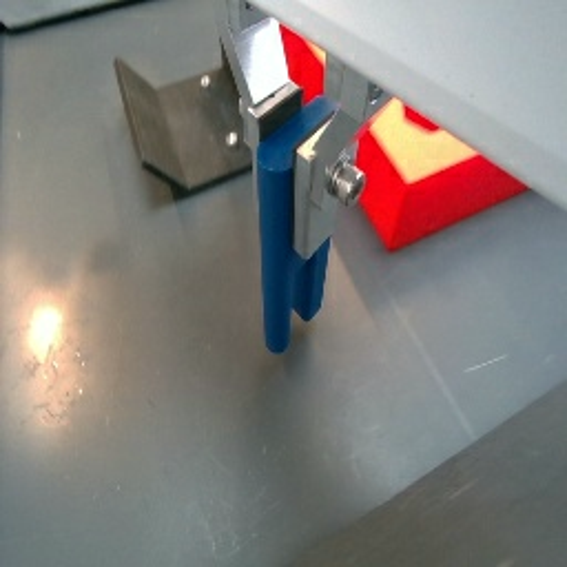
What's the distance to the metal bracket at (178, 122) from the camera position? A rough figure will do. 31 cm
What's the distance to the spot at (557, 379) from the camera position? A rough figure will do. 20 cm
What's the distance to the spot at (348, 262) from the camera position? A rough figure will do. 24 cm
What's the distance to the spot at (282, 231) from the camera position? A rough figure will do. 15 cm
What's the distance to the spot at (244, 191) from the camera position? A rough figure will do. 28 cm
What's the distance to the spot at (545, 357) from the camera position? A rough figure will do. 21 cm
